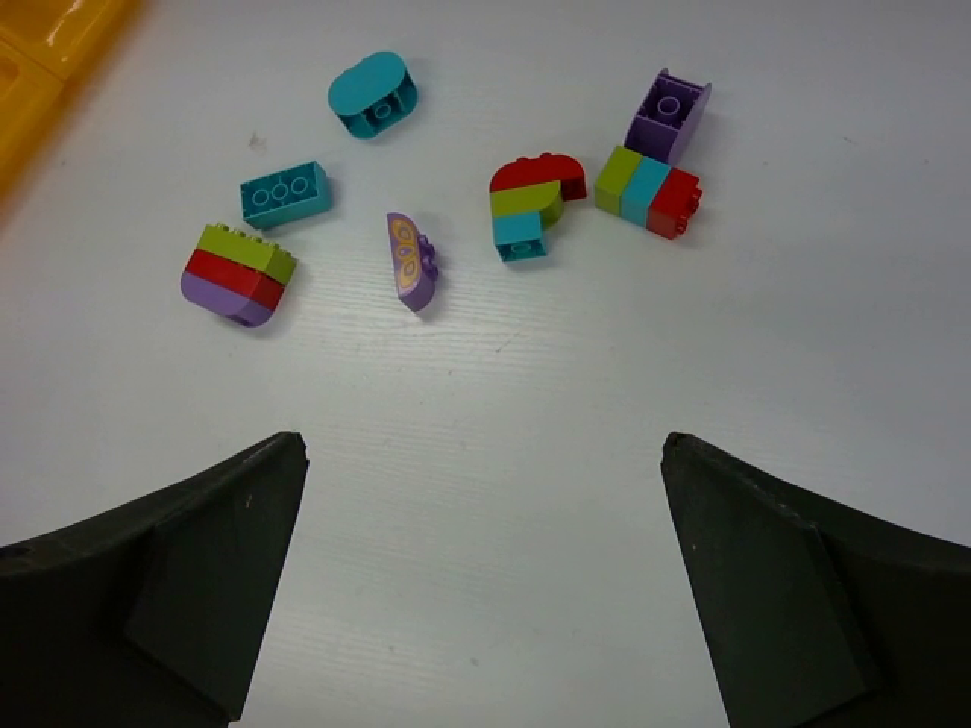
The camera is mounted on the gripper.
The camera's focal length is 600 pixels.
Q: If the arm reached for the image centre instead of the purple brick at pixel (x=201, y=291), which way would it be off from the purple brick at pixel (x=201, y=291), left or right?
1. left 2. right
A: 2
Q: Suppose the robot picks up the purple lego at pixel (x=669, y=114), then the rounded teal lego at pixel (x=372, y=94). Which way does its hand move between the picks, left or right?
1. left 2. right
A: 1
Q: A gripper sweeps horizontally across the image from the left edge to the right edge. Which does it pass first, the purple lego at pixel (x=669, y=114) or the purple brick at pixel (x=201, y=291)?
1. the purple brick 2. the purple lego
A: 1
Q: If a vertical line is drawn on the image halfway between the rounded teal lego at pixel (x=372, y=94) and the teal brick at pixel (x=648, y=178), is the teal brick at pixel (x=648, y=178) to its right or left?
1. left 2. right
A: 2
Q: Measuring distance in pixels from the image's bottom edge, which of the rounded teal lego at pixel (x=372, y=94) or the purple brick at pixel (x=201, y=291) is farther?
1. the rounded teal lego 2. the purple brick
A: 1
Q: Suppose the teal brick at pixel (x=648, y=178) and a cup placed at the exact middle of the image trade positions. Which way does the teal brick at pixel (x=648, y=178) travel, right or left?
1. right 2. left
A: 2
